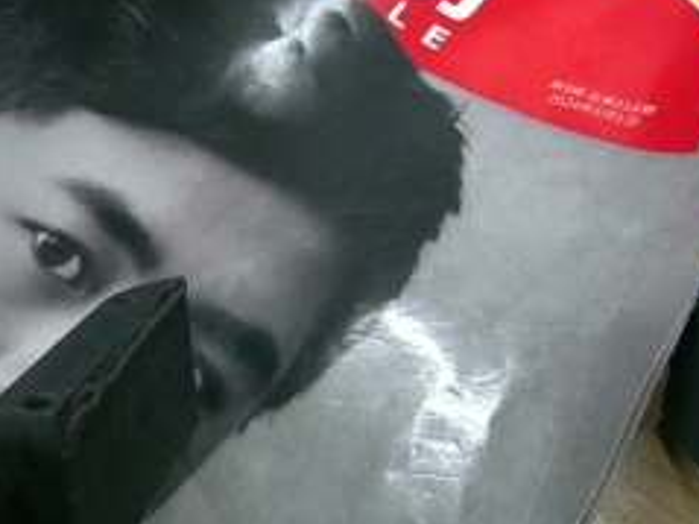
**Between the point at (595, 343) and the point at (217, 21), what's closest to the camera?**
point at (595, 343)

**At what distance from the camera does the point at (440, 256) appear? Measure in cm. Roughly is fine. Just the number.**
10

**Compute the depth of the point at (694, 382) in camera coordinates. Measure in cm. Roughly is fine. Just the number.**
8

**Please give distance of the point at (217, 21) from the point at (390, 95). Measure in cm. Roughly is fine. Just the number.**
4

